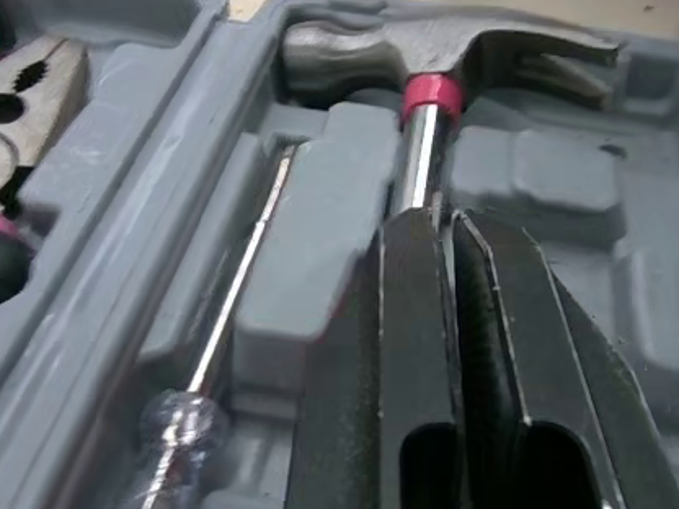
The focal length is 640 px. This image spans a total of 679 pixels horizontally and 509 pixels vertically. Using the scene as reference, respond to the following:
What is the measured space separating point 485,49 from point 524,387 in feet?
0.35

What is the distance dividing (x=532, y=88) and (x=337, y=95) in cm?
4.8

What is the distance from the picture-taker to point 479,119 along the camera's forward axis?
0.490ft

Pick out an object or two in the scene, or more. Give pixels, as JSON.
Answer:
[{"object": "clear-handled screwdriver", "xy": [199, 397]}]

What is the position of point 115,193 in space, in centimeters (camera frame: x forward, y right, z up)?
(12.1, -4.1, 1.1)

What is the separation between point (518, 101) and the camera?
154mm

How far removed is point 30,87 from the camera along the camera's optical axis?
148 millimetres

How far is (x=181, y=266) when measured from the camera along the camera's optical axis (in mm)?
115

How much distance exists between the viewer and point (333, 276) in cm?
11.2

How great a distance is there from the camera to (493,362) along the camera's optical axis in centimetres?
6.4

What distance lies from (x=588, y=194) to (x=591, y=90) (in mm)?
41

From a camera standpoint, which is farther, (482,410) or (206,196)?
(206,196)

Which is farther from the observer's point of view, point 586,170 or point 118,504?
point 586,170

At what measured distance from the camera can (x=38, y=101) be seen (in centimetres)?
14.0

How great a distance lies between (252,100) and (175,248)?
1.64 inches

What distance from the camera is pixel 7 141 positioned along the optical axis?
0.13 meters

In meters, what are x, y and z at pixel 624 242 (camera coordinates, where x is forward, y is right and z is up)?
(0.123, 0.057, 0.002)

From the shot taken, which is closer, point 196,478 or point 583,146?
point 196,478
